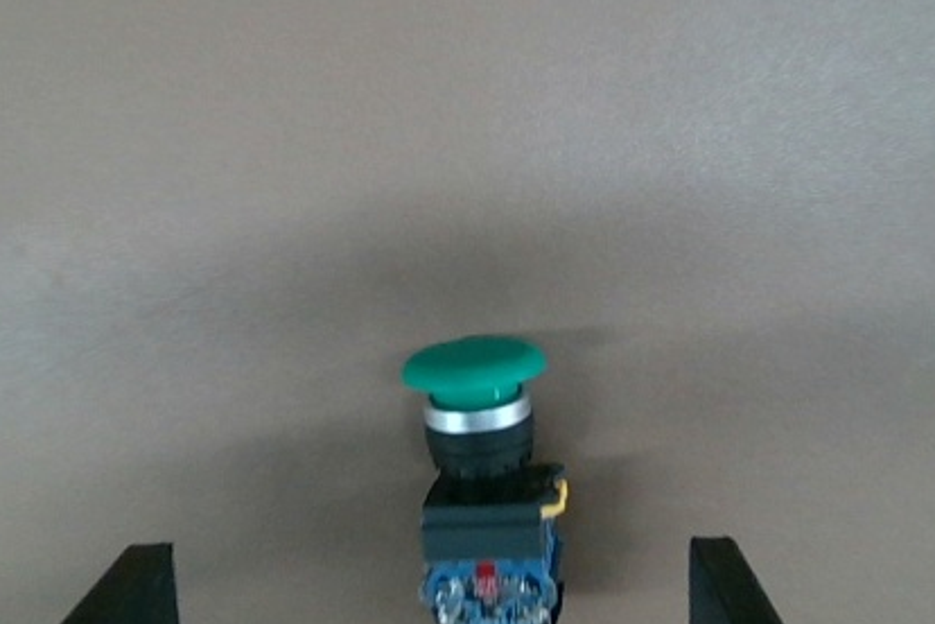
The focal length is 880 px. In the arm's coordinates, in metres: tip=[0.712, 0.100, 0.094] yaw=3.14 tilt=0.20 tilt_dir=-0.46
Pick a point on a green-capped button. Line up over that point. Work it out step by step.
Green-capped button: at (473, 371)
Spot straight below the gripper: (497, 451)
Error right in the picture ≈ -0.006 m
Error up in the picture ≈ 0.022 m
Picture right, in the arm's axes = (cos(yaw), sin(yaw)) = (cos(3.14), sin(3.14)) = (-1.000, 0.002)
Picture up, in the arm's axes = (-sin(yaw), cos(yaw)) = (-0.002, -1.000)
Move = error right × picture right + error up × picture up = -0.006 × (-1.000, 0.002) + 0.022 × (-0.002, -1.000) = (0.006, -0.022) m
Target = tip + move = (0.712, 0.100) + (0.006, -0.022) = (0.718, 0.078) m
Distance to move = √(0.006² + (-0.022)²) = 0.023 m
Lined up before moving (within 0.02 m)? 0.023 ≥ 0.02, so no
